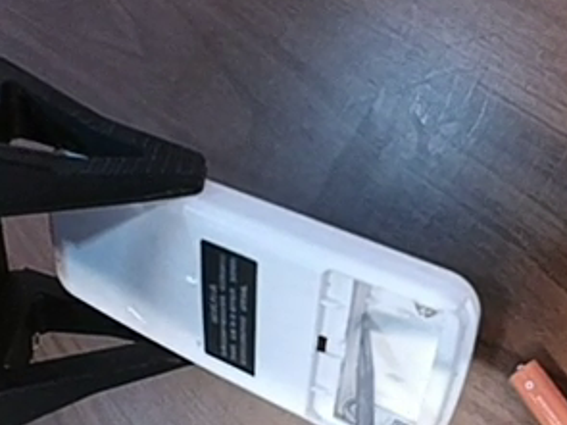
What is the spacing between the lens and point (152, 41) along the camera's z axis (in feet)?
1.007

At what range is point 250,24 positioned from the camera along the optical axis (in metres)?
0.271

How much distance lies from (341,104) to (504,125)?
0.063m

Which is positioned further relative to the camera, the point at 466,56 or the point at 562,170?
the point at 466,56

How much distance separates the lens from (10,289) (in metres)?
0.210

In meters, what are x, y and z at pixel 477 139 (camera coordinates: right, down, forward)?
(0.062, -0.024, 0.204)

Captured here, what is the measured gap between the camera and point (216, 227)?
155 millimetres

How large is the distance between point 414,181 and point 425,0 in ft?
0.219

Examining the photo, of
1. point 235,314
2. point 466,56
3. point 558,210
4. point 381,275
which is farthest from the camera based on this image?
point 466,56

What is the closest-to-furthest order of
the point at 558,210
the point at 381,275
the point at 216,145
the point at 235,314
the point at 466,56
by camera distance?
the point at 381,275 < the point at 235,314 < the point at 558,210 < the point at 466,56 < the point at 216,145

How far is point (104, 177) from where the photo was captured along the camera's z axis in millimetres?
152

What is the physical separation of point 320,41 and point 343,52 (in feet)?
0.042

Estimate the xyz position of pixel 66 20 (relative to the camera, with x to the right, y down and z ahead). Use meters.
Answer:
(-0.129, -0.113, 0.360)

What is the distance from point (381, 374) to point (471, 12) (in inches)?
5.12

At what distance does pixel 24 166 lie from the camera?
14.5cm

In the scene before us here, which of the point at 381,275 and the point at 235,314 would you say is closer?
the point at 381,275

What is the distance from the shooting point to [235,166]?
10.33 inches

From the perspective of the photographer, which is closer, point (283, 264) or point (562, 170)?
point (283, 264)

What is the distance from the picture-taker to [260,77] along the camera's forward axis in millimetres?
263

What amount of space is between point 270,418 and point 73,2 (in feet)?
0.859

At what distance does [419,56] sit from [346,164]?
46 millimetres

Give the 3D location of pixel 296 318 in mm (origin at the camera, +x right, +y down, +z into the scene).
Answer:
(3, 25, 153)

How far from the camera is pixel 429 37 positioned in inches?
8.65
